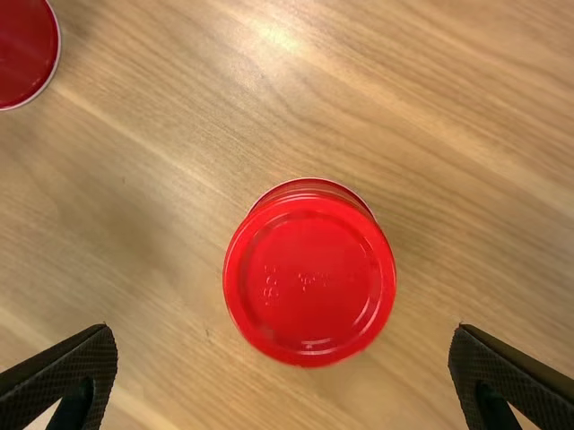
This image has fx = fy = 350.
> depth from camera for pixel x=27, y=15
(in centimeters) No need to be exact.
Roughly 24cm.
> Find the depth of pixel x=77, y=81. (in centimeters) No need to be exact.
Roughly 25cm.
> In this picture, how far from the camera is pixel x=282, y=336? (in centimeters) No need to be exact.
Roughly 12cm.
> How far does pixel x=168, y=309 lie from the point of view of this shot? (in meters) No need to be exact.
Roughly 0.24m.
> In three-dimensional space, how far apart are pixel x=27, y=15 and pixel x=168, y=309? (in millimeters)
Roughly 226mm.
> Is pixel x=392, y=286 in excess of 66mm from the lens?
Yep.
